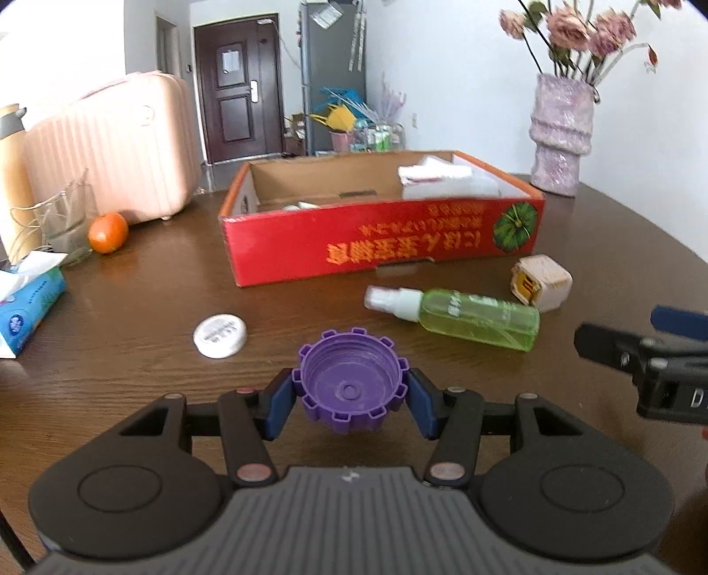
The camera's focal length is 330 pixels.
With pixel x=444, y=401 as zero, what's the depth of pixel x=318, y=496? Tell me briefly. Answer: Estimated -5 cm.
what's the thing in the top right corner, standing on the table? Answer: a vase of pink flowers
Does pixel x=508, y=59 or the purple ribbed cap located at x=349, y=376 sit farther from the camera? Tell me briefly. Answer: My answer is pixel x=508, y=59.
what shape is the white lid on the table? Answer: It's round and flat, like a disc.
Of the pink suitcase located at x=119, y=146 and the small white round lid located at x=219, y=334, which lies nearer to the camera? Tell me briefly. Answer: It's the small white round lid.
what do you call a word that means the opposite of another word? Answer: an antonym
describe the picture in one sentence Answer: A gripper holds a purple ribbed cap over a dark wooden table with a red box, a green bottle, a pink suitcase and a vase of flowers on it.
